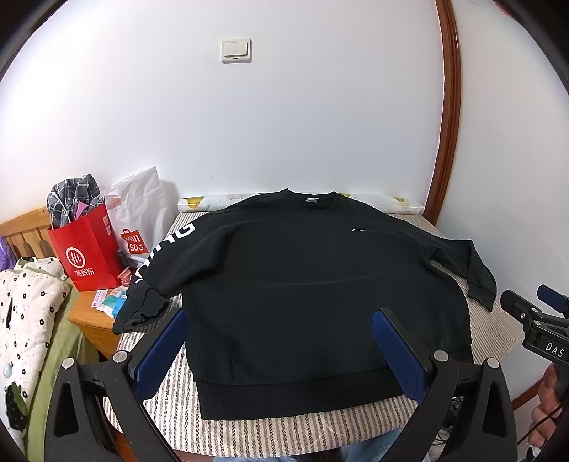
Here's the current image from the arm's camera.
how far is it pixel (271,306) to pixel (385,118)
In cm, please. 70.4 centimetres
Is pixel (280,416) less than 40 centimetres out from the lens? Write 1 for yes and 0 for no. 1
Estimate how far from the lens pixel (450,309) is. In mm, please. 339 millimetres
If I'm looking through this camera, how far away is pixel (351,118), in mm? 598 millimetres
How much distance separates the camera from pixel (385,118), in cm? 59.9 centimetres
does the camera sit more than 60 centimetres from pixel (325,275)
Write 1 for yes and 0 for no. 0
